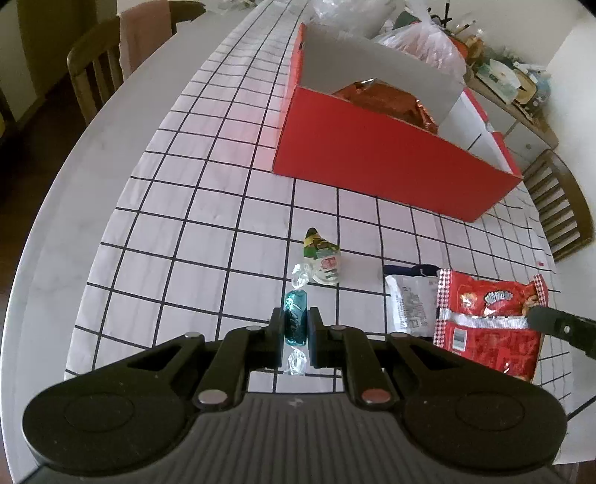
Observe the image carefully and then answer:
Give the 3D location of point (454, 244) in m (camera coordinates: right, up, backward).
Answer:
(0.195, 0.004, -0.302)

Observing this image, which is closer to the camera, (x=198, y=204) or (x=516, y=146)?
(x=198, y=204)

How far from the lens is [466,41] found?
615 millimetres

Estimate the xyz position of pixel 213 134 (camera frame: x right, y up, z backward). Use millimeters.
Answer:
(-93, 129, -290)

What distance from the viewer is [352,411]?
0.054 metres

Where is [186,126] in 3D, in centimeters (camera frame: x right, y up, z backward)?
(-12.8, 14.2, -28.8)

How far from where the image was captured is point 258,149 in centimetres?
29.5

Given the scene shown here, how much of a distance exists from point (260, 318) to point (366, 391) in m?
0.159

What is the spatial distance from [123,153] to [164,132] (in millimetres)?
54

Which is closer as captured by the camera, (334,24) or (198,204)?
(198,204)

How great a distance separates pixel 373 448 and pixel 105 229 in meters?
0.257

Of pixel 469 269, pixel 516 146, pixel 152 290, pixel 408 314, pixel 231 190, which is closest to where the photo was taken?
pixel 152 290

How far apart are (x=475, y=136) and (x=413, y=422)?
0.412 metres

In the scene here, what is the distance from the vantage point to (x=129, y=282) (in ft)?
0.646

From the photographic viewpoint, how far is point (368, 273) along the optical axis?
254 millimetres

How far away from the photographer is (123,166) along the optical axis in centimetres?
24.5

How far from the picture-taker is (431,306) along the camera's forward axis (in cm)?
23.7

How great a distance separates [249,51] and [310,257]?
1.369 feet

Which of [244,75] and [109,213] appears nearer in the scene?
[109,213]

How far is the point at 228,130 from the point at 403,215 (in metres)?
0.225

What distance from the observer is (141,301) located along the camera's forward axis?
0.194 m

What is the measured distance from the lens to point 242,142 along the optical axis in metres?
0.294

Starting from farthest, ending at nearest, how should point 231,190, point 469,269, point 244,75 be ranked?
point 244,75
point 469,269
point 231,190
